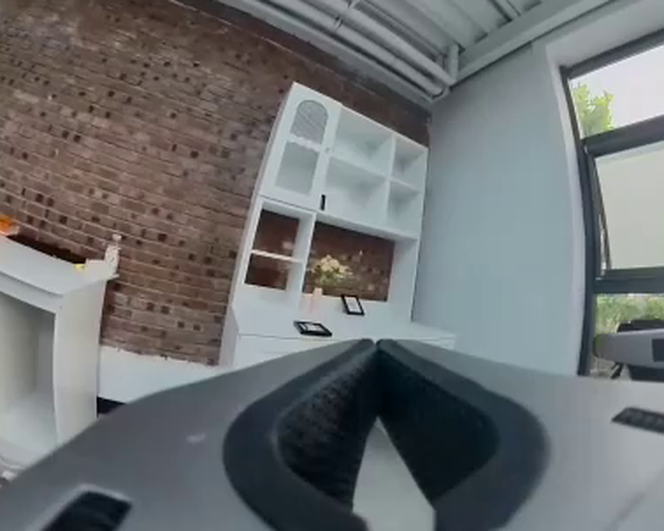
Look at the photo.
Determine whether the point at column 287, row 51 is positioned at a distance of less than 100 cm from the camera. no
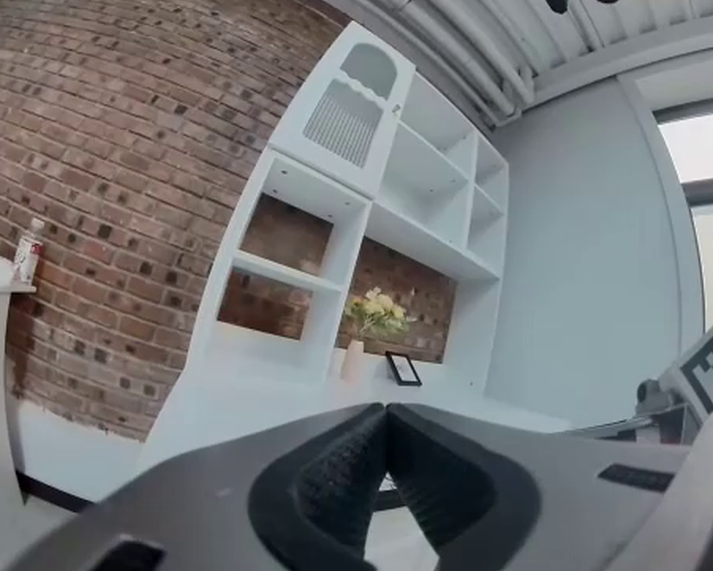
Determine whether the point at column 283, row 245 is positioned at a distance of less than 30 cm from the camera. no
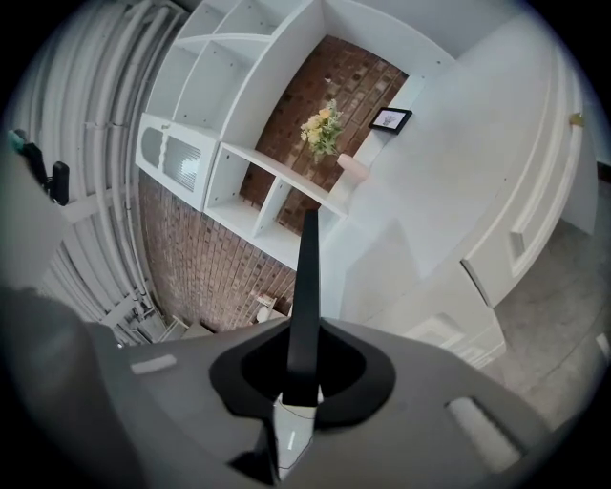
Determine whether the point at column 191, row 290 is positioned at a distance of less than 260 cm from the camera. yes
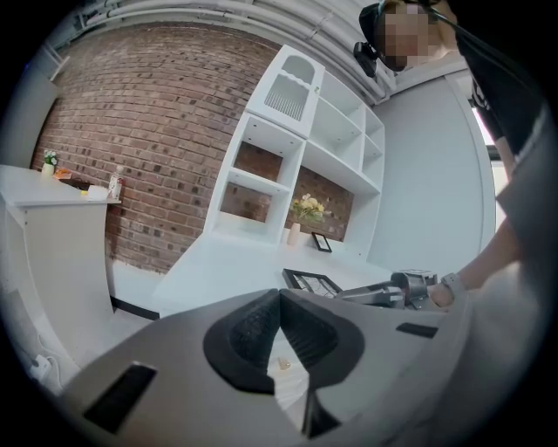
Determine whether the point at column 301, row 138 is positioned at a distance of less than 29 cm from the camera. no
